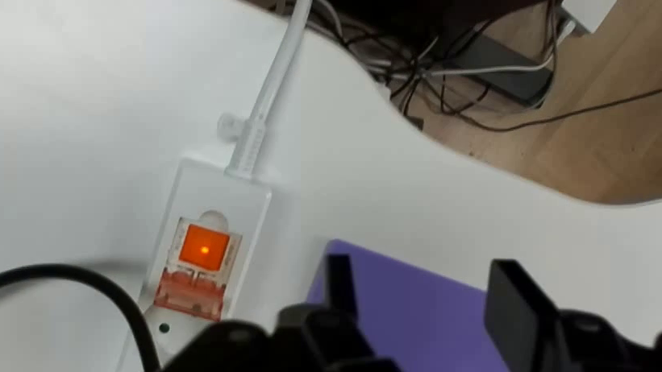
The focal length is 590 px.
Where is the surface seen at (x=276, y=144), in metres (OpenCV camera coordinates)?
(-0.031, -0.023, 0.331)

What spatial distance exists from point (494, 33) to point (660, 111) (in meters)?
0.398

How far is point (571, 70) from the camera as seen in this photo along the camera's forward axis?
3.849 feet

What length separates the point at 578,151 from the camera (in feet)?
3.923

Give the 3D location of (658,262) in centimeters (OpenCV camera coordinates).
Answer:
(21.2, 5.0, 38.7)

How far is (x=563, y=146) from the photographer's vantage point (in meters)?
1.188

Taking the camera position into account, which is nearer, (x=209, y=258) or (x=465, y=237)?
(x=209, y=258)

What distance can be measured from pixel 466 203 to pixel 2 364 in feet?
0.920

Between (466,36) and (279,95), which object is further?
(466,36)

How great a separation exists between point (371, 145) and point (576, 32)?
973mm

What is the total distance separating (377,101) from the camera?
33.8 centimetres

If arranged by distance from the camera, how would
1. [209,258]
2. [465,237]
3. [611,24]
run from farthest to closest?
[611,24]
[465,237]
[209,258]

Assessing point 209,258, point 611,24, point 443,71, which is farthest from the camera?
point 611,24

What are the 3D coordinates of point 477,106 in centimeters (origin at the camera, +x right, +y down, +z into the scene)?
(27.8, -15.0, 114.6)

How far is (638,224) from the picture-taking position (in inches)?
14.99

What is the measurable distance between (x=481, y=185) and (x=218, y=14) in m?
0.178

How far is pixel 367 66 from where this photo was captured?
104.4 centimetres

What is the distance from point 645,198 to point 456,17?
653 mm

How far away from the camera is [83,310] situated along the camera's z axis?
32.2 centimetres

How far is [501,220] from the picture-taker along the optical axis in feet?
1.187

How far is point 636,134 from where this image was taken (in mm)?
1218

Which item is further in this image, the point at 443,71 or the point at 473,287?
the point at 443,71

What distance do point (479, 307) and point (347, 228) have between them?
99 millimetres
